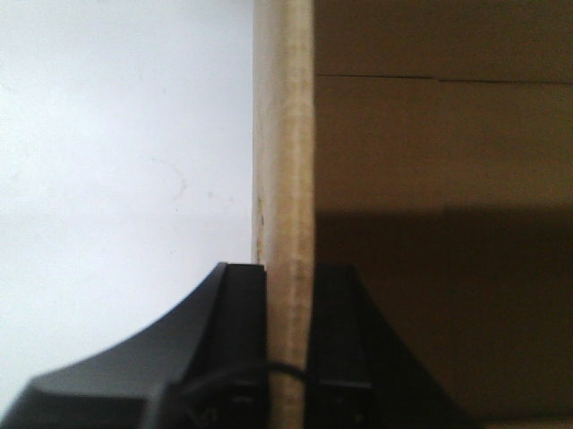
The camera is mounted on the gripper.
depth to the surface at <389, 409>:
0.065 m
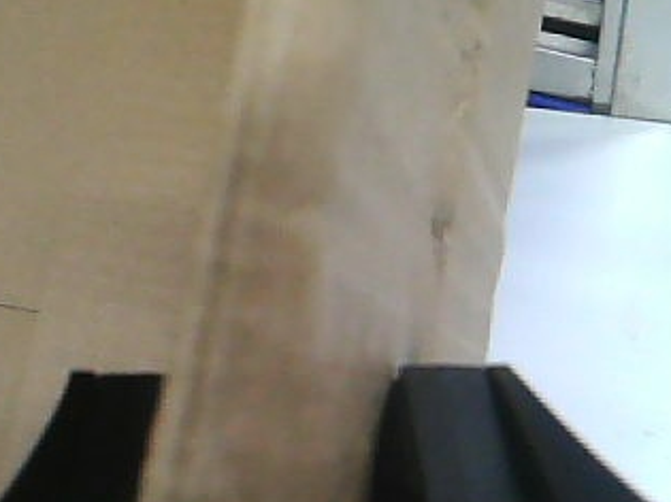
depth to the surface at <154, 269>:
0.330 m
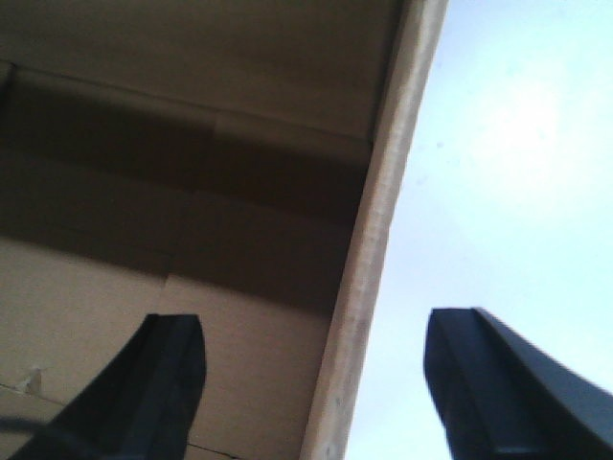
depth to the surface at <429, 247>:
0.392 m
